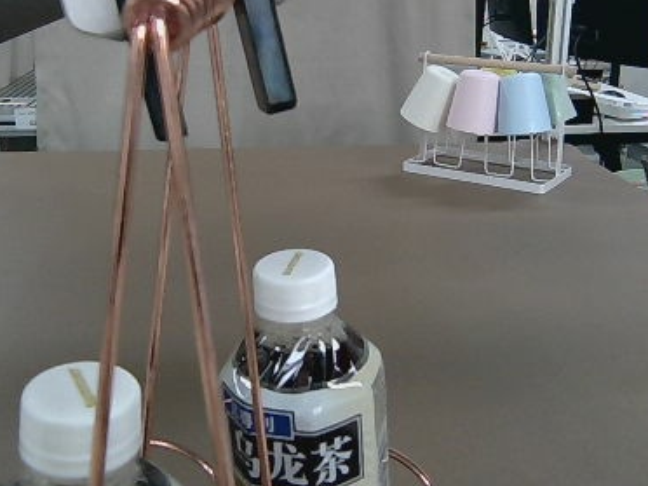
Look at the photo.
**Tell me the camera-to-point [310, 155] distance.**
Point [310, 155] sits about 1.34 metres away.

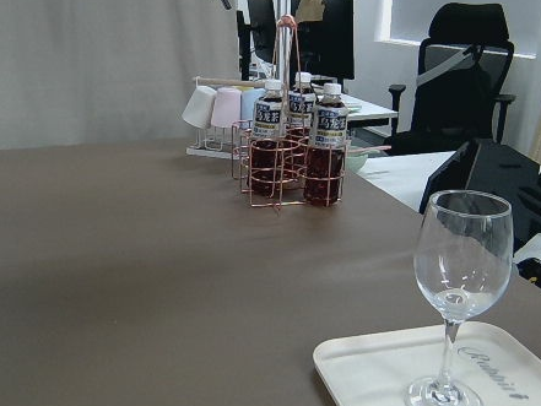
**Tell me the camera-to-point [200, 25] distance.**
Point [200, 25] sits about 2.04 metres away.

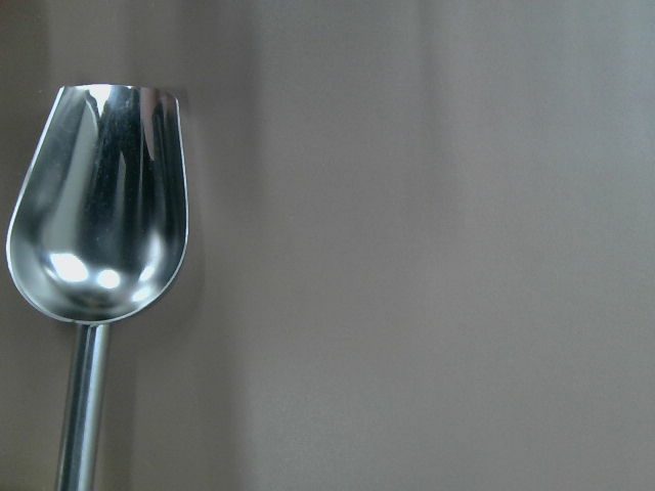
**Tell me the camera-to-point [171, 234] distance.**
Point [171, 234] sits about 0.28 metres away.

